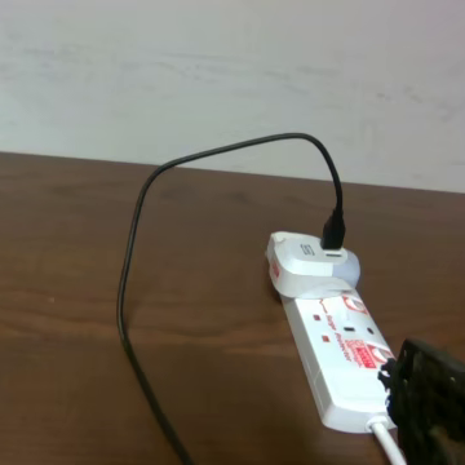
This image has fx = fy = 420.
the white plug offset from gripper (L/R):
0.121m right
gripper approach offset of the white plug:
0.169m
